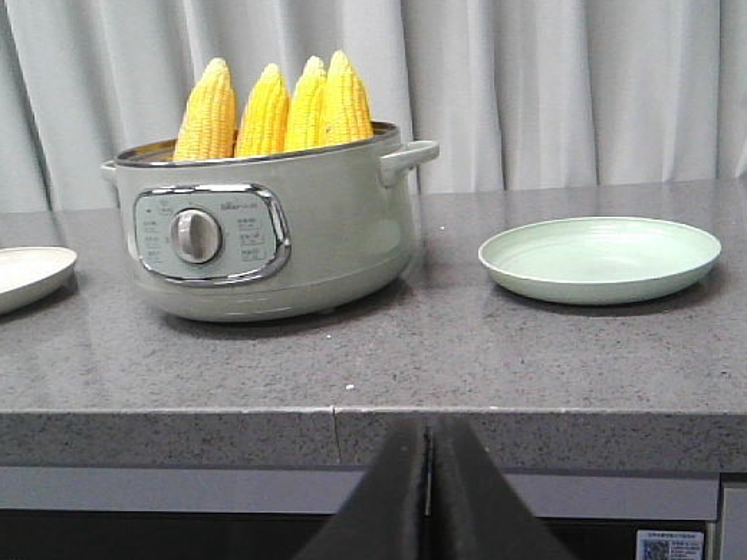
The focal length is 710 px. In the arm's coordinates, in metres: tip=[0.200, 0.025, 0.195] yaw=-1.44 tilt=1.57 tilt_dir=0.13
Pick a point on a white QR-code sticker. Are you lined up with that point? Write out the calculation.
White QR-code sticker: pixel (670, 550)
Spot straight below the gripper: below the picture
Error right in the picture ≈ 0.126 m
Error up in the picture ≈ 0.255 m
Picture right, in the arm's axes = (cos(yaw), sin(yaw)) = (cos(-1.44), sin(-1.44)) = (0.130, -0.991)
Picture up, in the arm's axes = (-sin(yaw), cos(yaw)) = (0.991, 0.130)
Move = error right × picture right + error up × picture up = 0.126 × (0.130, -0.991) + 0.255 × (0.991, 0.130) = (0.269, -0.092) m
Target = tip + move = (0.200, 0.025) + (0.269, -0.092) = (0.469, -0.067) m
Length of the move = √(0.269² + (-0.092)²) = 0.284 m
Lined up (within 0.02 m)? 0.284 ≥ 0.02, so no
